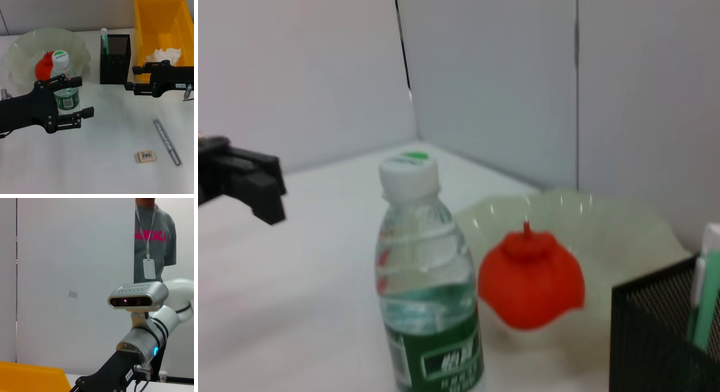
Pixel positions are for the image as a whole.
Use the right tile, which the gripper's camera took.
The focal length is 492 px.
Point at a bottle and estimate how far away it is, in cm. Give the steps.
Position in the image: (430, 303)
Opposite edges: (375, 278), (473, 269)
Span in the image = sqrt((473 - 375)^2 + (278 - 269)^2) = 98 px
Physical span: about 5.8 cm
Distance = focal length * physical span / span in the image = 492 * 5.8 / 98 = 29.1 cm
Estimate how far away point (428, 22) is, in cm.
77.1
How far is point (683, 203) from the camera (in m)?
0.490
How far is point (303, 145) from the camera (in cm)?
81.9
